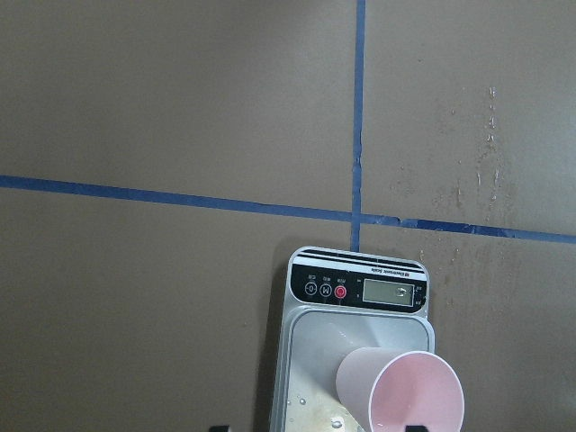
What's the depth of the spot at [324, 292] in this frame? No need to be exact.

390 millimeters

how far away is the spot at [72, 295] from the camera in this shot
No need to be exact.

347 millimeters

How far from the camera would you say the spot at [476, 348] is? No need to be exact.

449 millimeters

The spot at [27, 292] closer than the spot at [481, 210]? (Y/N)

Y

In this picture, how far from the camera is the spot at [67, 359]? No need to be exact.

340 millimeters

